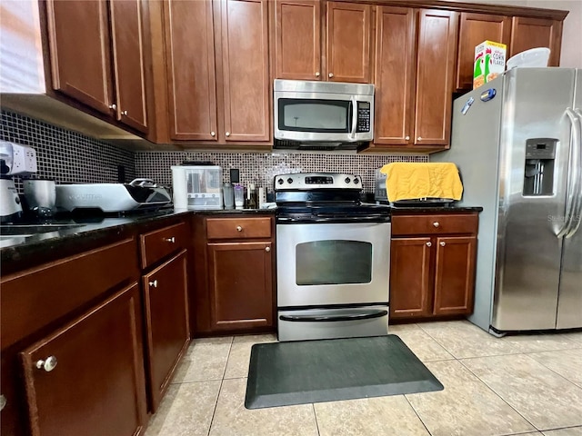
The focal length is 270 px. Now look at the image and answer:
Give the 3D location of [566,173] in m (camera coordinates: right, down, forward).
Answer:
(1.69, -0.28, 1.63)

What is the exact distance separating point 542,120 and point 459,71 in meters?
0.73

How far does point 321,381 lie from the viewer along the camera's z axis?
137 centimetres

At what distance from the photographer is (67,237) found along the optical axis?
2.01ft

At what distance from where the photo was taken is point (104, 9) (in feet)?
4.01

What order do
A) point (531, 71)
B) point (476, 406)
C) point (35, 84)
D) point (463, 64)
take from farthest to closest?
point (463, 64) > point (531, 71) > point (476, 406) > point (35, 84)

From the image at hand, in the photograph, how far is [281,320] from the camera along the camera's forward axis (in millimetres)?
1730

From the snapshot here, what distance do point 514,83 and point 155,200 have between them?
7.25 ft

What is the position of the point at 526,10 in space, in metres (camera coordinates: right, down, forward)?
(1.79, -1.57, 2.02)

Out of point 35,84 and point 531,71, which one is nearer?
point 35,84

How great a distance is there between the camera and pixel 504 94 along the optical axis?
1643 mm

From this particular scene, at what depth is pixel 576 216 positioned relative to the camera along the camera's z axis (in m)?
1.65

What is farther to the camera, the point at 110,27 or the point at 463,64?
the point at 463,64

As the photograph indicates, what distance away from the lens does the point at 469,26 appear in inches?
79.5

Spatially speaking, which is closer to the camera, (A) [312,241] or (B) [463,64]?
(A) [312,241]

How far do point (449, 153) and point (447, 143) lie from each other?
0.07 meters

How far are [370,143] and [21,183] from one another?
206cm

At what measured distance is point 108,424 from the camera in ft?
2.56

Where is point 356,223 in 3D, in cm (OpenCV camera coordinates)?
(43, 4, 174)

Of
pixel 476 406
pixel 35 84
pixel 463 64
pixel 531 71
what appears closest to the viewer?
pixel 35 84

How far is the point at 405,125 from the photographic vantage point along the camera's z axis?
2.07m

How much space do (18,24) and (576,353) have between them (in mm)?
3048

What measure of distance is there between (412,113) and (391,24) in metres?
0.65
